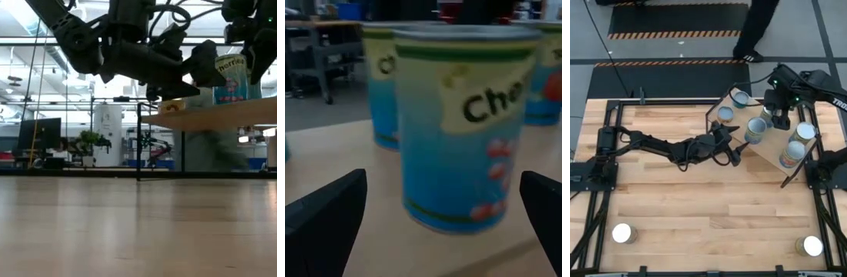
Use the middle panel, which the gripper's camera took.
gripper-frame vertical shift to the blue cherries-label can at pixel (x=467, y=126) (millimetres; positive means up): +27
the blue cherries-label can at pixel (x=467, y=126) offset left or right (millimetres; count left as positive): -6
